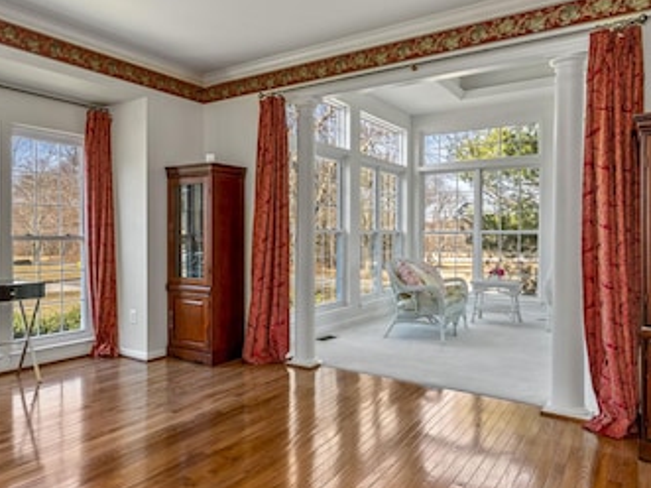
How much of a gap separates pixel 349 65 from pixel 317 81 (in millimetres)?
324

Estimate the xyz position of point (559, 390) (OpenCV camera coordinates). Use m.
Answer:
(1.52, 0.99, 3.90)

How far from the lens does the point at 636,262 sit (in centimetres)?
361

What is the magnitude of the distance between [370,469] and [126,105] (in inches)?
158

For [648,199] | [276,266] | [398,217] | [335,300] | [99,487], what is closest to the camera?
[99,487]

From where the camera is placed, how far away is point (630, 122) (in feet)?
11.9

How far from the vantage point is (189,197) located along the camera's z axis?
17.0 ft

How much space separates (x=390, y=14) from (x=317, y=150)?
279 cm

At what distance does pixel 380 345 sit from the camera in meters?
6.15

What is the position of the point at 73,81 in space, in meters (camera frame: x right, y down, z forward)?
(-2.13, -1.36, 4.40)

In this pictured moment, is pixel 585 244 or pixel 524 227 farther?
pixel 524 227

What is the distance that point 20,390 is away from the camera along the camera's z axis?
3.88 metres

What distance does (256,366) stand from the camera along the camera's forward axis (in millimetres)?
5004

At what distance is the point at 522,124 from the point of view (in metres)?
8.41

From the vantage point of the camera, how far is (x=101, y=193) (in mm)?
5023

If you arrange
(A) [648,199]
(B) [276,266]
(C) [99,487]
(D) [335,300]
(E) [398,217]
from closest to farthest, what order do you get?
(C) [99,487] → (A) [648,199] → (B) [276,266] → (D) [335,300] → (E) [398,217]

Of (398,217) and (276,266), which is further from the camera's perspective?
(398,217)

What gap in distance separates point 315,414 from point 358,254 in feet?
13.6

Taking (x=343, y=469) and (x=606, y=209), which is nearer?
(x=343, y=469)

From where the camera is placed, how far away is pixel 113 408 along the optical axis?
359 cm

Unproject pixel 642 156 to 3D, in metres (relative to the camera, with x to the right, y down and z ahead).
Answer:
(1.66, -0.46, 3.27)

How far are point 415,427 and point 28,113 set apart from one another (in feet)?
13.4

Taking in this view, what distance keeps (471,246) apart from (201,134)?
4.75m
